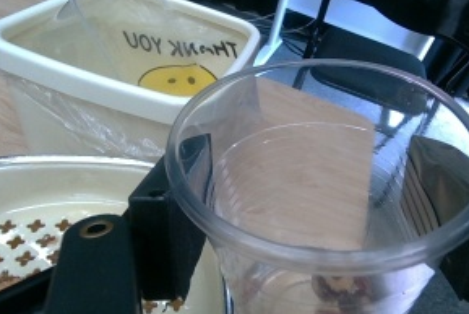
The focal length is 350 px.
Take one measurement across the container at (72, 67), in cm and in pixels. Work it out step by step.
Actual size ≈ 19.4 cm
Edge pixels: (18, 113), (246, 22)
Size in the image = √((246 − 18)² + (113 − 22)²) = 245 px
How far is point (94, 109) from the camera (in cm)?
22.1
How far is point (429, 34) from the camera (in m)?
0.890
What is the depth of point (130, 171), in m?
0.193
